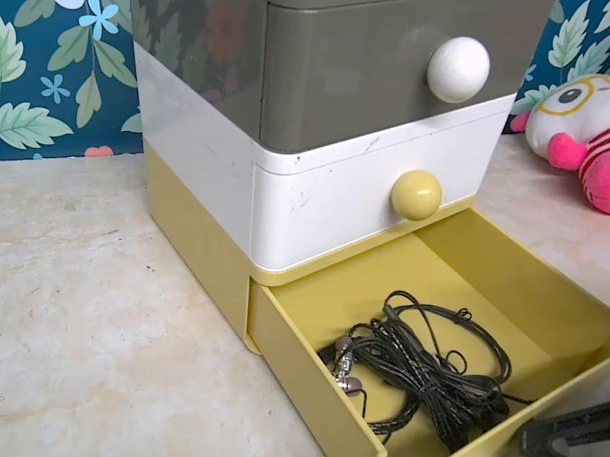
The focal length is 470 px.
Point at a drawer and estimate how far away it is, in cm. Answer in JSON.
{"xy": [459, 264], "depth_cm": 38.1}
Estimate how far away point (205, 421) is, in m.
0.290
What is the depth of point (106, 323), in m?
0.344
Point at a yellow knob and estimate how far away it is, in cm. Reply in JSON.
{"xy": [417, 194], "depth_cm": 27.3}
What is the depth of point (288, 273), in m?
0.277
